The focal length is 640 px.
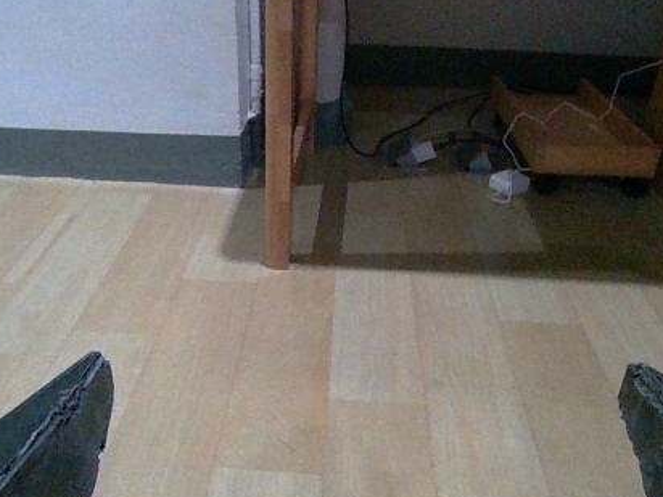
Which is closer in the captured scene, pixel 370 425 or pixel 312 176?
pixel 370 425

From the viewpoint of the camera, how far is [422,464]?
73.2 cm

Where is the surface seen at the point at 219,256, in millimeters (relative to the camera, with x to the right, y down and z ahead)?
(-189, 14, 1078)

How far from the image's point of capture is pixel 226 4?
3.422 feet

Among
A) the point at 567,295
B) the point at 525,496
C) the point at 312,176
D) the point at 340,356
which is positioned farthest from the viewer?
the point at 312,176

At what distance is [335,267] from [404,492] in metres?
0.443

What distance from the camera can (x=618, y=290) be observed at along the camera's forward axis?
1.050 m

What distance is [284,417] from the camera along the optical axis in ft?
2.574

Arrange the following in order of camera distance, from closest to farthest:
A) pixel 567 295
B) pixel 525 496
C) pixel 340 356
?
pixel 525 496, pixel 340 356, pixel 567 295

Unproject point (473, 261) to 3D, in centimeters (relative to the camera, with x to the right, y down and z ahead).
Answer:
(24.2, 2.2, 110.7)

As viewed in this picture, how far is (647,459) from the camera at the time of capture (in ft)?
0.309

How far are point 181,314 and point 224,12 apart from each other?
501 millimetres

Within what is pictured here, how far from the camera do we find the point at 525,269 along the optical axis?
108.9 cm

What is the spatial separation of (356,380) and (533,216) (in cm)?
59.0

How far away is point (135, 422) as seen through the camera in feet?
2.514

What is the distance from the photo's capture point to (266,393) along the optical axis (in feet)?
2.685

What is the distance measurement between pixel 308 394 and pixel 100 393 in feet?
2.441

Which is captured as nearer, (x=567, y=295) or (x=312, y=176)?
(x=567, y=295)

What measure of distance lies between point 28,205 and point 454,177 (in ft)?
2.833

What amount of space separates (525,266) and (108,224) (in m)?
0.738

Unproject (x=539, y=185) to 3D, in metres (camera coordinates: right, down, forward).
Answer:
(0.433, -0.131, 1.350)

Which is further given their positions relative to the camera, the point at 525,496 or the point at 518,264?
the point at 518,264

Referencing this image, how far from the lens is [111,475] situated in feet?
2.295
